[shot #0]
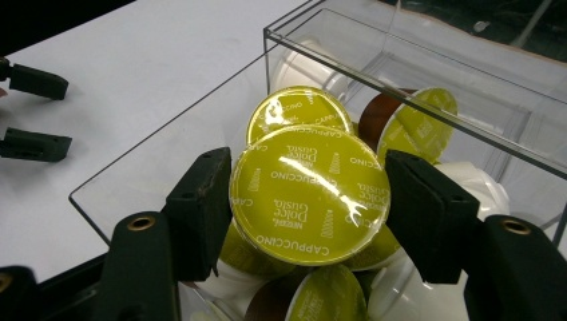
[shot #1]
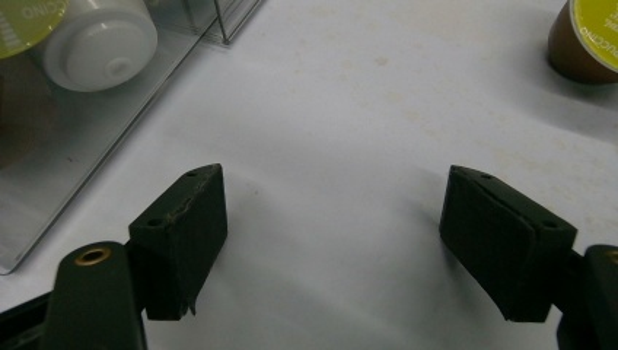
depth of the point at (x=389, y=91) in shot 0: 0.125 m
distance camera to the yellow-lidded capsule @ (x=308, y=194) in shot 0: 0.088 m
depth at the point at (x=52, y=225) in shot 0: 0.211 m
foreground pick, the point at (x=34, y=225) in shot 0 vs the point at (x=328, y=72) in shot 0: The point at (x=328, y=72) in shot 0
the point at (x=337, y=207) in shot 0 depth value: 0.086 m
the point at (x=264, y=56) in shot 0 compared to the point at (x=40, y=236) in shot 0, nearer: The point at (x=264, y=56) in shot 0
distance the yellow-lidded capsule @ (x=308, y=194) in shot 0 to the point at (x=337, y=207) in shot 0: 0.010 m
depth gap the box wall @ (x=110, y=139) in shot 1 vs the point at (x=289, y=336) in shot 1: 0.029 m
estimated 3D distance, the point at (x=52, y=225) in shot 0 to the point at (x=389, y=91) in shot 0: 0.244 m
